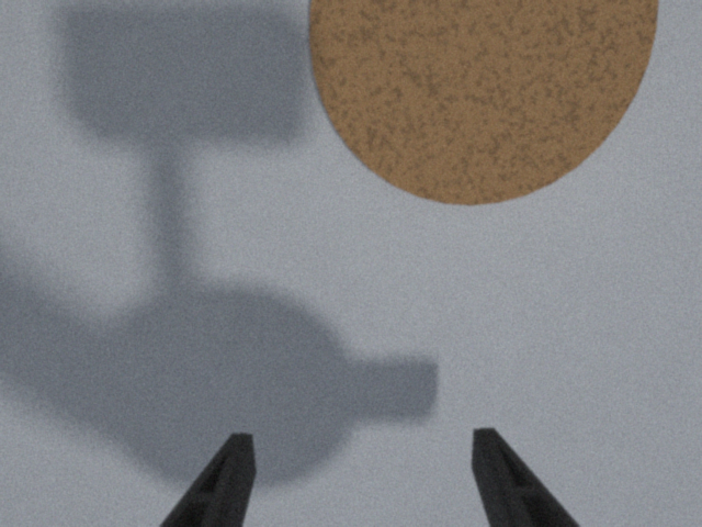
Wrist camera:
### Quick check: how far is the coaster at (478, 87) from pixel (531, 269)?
6.1 cm

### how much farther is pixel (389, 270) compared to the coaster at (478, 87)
2.2 cm

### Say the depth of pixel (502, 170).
14.8 cm

